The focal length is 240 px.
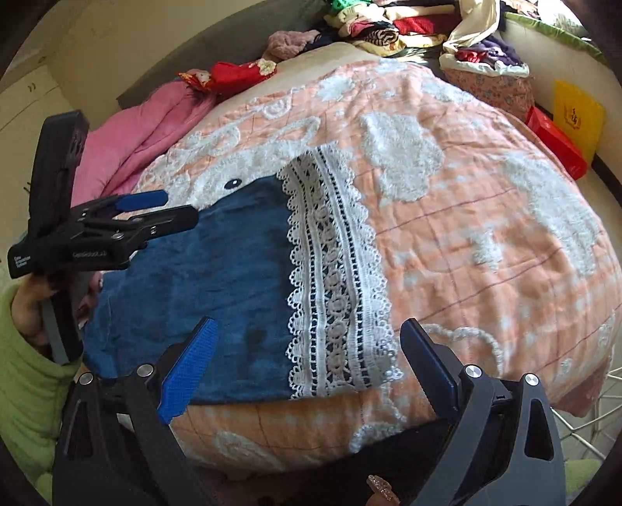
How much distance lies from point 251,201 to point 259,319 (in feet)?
0.414

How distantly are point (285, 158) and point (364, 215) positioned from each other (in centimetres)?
17.5

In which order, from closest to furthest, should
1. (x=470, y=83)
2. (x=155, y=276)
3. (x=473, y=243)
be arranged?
(x=473, y=243), (x=155, y=276), (x=470, y=83)

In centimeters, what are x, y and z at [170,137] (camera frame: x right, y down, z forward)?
(-52.8, -45.1, 71.6)

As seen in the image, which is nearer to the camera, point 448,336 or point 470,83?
point 448,336

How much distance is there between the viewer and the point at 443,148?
8.08 inches

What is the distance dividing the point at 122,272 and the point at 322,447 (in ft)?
1.144

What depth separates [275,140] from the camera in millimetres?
355

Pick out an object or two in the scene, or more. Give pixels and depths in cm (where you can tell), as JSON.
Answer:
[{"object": "lace hem", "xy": [334, 272]}, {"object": "pants", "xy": [233, 272], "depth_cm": 20.4}, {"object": "soft pink quilt", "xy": [136, 129], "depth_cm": 59.2}]

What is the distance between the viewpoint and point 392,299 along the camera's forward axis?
0.152 meters

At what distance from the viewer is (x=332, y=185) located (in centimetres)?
19.0

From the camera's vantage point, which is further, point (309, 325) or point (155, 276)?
point (155, 276)

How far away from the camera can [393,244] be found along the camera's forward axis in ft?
0.567

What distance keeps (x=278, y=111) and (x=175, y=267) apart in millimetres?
374

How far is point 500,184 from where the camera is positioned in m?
0.160

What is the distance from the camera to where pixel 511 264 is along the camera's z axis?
12.6 centimetres

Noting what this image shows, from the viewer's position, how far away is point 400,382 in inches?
4.95

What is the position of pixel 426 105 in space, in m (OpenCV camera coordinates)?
(0.166, -0.212, 0.258)
